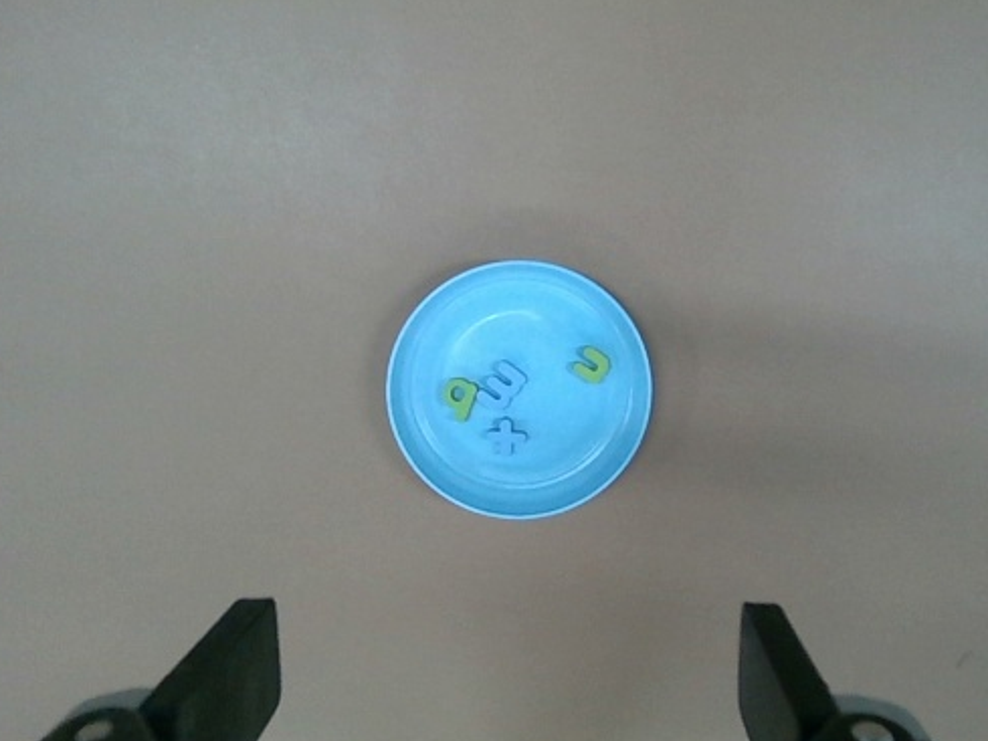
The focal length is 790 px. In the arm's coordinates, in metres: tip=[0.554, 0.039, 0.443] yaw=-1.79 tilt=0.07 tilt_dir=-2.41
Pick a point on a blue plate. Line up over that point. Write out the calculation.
Blue plate: at (518, 384)
Spot straight below the gripper: (510, 357)
Gap right in the picture ≈ 0.006 m
Gap up in the picture ≈ -0.021 m
Picture right, in the arm's axes = (cos(yaw), sin(yaw)) = (cos(-1.79), sin(-1.79)) = (-0.217, -0.976)
Picture up, in the arm's axes = (-sin(yaw), cos(yaw)) = (0.976, -0.217)
Move = gap right × picture right + gap up × picture up = 0.006 × (-0.217, -0.976) + (-0.021) × (0.976, -0.217) = (-0.022, -0.001) m
Goal = tip + move = (0.554, 0.039) + (-0.022, -0.001) = (0.532, 0.038) m
Distance to move = √((-0.022)² + (-0.001)²) = 0.022 m
Lined up before the move (within 0.02 m)? 0.022 ≥ 0.02, so no
